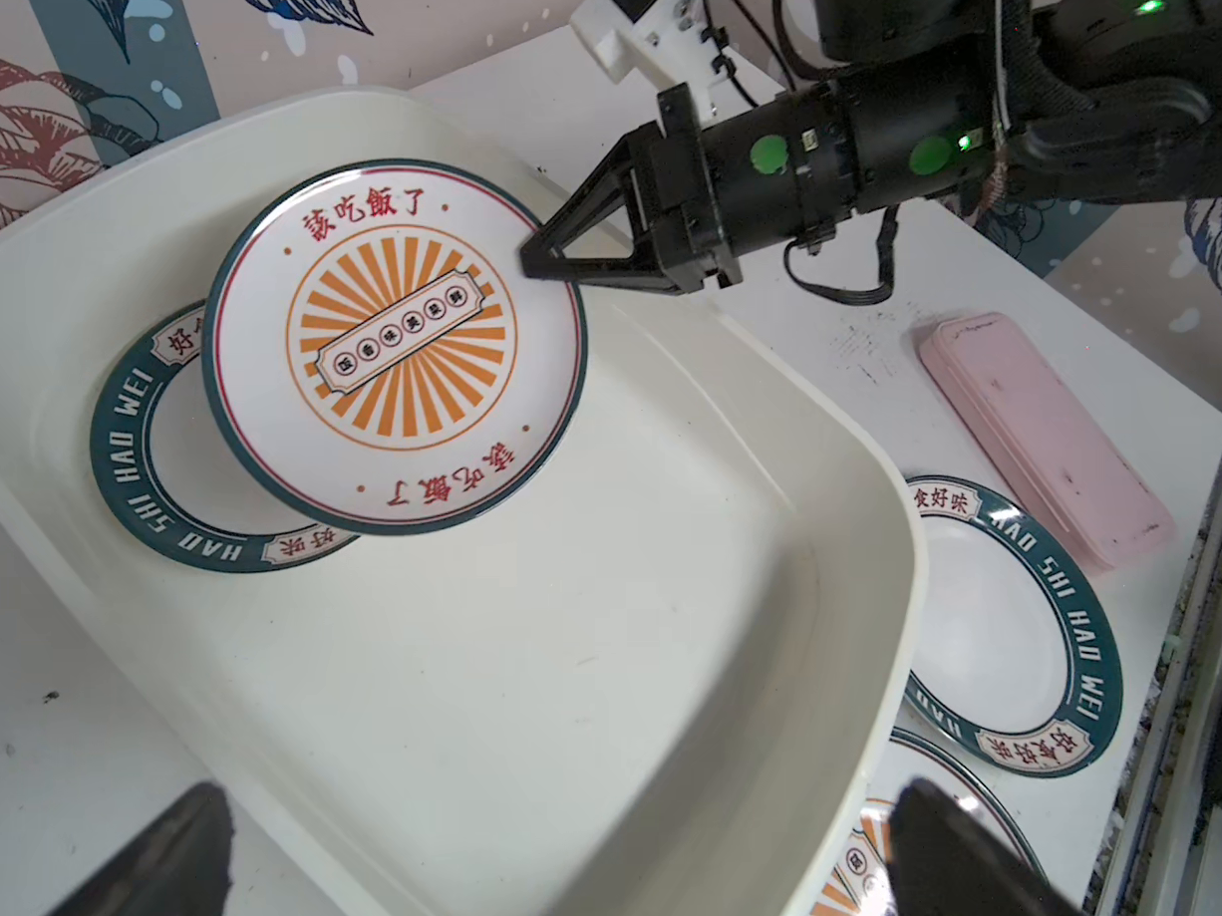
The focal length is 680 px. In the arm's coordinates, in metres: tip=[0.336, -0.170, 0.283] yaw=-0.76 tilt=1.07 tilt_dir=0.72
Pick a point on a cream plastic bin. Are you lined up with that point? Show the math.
Cream plastic bin: at (546, 722)
Where the gripper would land if lowered vertically: (452, 890)
Error right in the image ≈ 0.044 m
Error up in the image ≈ 0.070 m
Image right, in the arm's axes = (cos(yaw), sin(yaw)) = (cos(-0.76), sin(-0.76)) = (0.725, -0.689)
Image up, in the arm's axes = (-sin(yaw), cos(yaw)) = (0.689, 0.725)
Move = error right × image right + error up × image up = 0.044 × (0.725, -0.689) + 0.070 × (0.689, 0.725) = (0.080, 0.020) m
Target = tip + move = (0.336, -0.170) + (0.080, 0.020) = (0.416, -0.150) m
Length of the move = √(0.080² + 0.020²) = 0.082 m
Lined up (within 0.02 m)? 0.082 ≥ 0.02, so no
